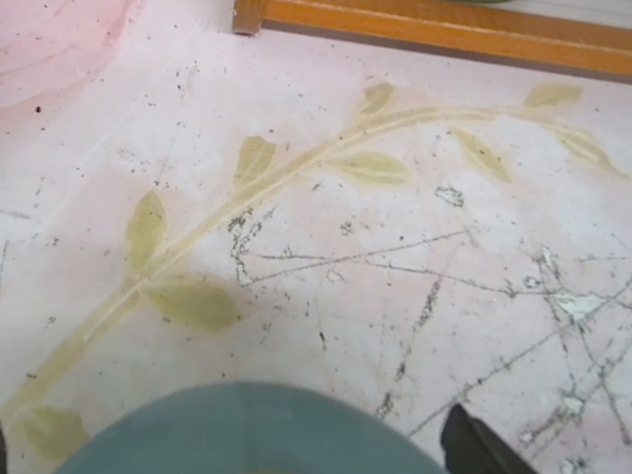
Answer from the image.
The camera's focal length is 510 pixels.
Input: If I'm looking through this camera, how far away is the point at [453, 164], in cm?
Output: It's about 19.8 centimetres away.
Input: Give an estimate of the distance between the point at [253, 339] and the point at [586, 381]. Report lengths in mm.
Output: It's about 102 millimetres.
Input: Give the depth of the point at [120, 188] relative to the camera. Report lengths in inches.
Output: Depth: 6.5 inches.
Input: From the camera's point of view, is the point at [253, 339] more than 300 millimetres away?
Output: nope
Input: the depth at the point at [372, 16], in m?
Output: 0.184 metres or so.
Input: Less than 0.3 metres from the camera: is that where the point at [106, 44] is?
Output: yep
